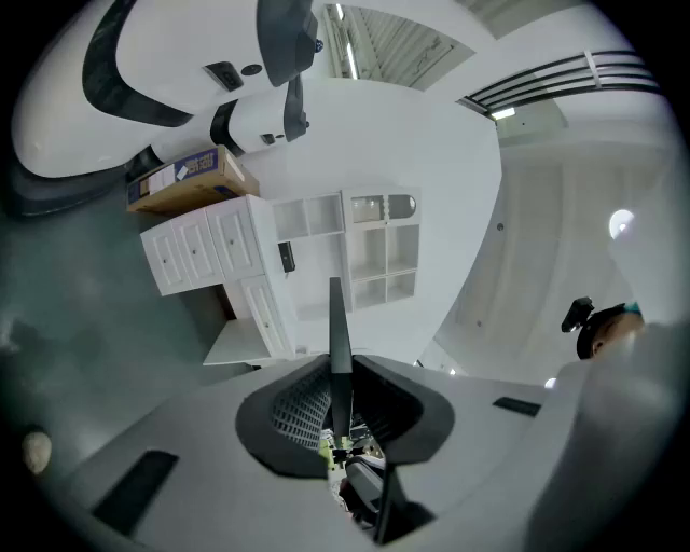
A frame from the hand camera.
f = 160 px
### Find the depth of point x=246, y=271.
30 in

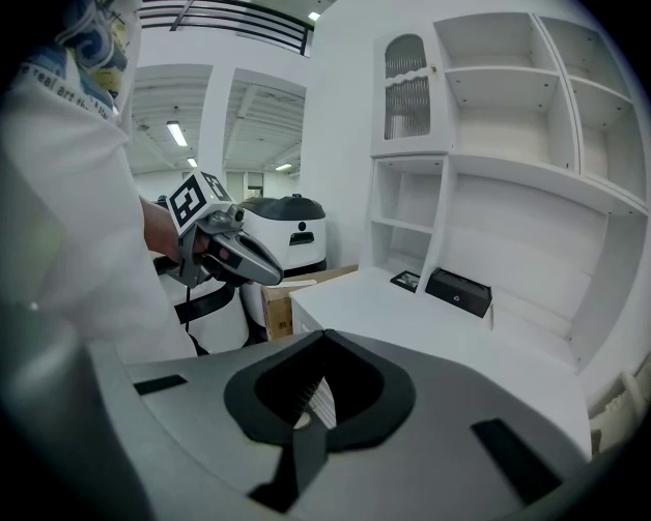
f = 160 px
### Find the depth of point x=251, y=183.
180 in

